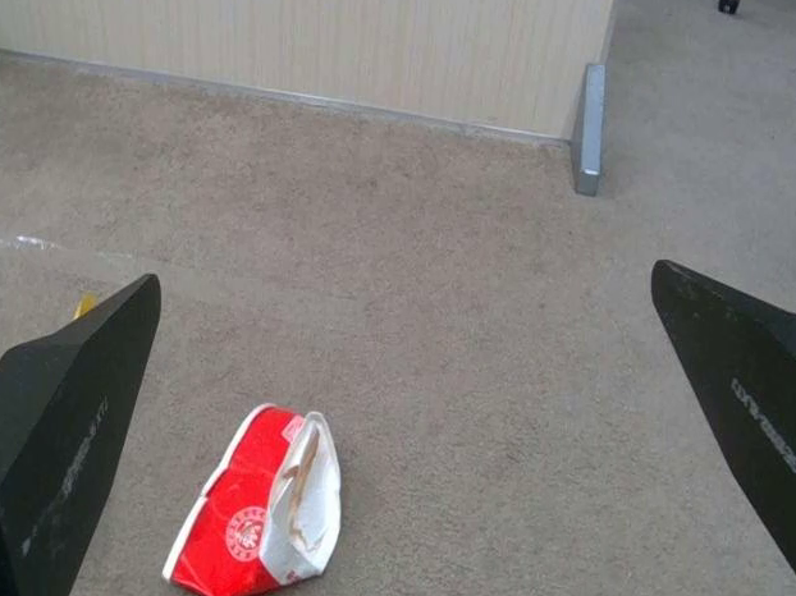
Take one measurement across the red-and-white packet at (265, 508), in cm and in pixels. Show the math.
Real size ≈ 11.1 cm
Edges: (209, 480), (335, 543)
Size in pixels = sqrt((335 - 209)^2 + (543 - 480)^2) = 141 px
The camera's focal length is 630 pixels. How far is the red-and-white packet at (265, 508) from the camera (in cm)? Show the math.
Depth = focal length * real size / size in pixels = 630 * 11.1 / 141 = 49.6 cm
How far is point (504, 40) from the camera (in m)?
1.006
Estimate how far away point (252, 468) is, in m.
0.523
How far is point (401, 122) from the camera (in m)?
1.057
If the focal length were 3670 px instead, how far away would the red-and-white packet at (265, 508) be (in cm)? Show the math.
Depth = focal length * real size / size in pixels = 3670 * 11.1 / 141 = 288.9 cm
